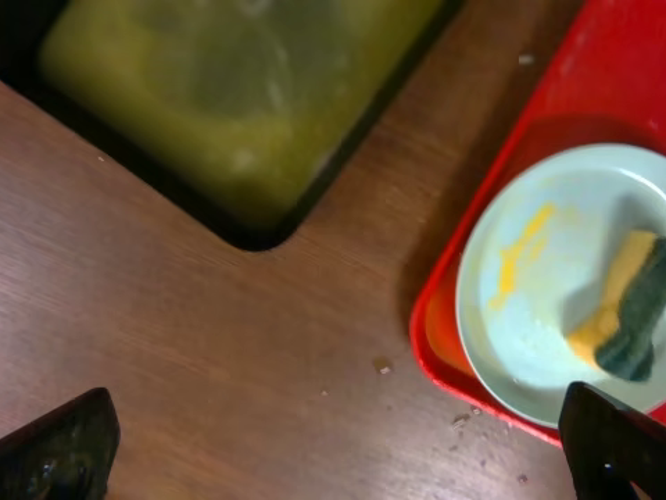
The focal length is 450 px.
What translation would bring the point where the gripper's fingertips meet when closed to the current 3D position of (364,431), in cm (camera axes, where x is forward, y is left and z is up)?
(21.5, -2.1, -9.1)

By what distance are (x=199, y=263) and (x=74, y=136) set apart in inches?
4.11

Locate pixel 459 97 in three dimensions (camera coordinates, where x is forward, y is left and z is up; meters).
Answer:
(0.283, -0.081, 0.096)

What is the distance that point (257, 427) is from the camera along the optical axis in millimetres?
305

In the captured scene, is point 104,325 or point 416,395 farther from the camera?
point 416,395

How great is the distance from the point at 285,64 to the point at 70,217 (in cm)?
16.0

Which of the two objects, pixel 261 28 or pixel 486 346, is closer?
pixel 261 28

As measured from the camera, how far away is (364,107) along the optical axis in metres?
0.28

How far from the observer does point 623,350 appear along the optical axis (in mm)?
279

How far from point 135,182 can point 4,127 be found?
0.08 metres

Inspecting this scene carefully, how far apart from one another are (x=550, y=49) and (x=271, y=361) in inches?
10.64

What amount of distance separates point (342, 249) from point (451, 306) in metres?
0.08

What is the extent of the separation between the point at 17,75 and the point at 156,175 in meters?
0.09

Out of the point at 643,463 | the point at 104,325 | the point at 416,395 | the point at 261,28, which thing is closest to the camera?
the point at 643,463

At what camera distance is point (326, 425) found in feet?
1.01

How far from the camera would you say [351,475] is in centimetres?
31.4

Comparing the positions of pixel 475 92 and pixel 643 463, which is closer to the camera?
pixel 643 463

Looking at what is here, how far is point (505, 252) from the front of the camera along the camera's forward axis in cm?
29.4

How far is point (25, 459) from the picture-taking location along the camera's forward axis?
6.9cm

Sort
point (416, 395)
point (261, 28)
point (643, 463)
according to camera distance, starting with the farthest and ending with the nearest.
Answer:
point (416, 395), point (261, 28), point (643, 463)

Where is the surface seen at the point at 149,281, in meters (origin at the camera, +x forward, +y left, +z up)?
(0.286, 0.115, -0.020)

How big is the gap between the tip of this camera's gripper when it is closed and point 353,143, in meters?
0.21

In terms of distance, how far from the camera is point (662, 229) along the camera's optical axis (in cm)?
30.0

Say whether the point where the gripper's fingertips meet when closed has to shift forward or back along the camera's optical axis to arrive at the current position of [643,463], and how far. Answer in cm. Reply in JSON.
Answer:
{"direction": "back", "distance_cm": 2.6}

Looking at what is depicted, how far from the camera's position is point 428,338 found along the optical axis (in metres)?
0.30

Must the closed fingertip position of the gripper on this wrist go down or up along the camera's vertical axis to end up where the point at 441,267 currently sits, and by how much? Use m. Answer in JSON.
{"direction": "up", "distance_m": 0.023}

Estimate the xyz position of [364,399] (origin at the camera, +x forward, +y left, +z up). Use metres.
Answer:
(0.307, -0.022, -0.102)
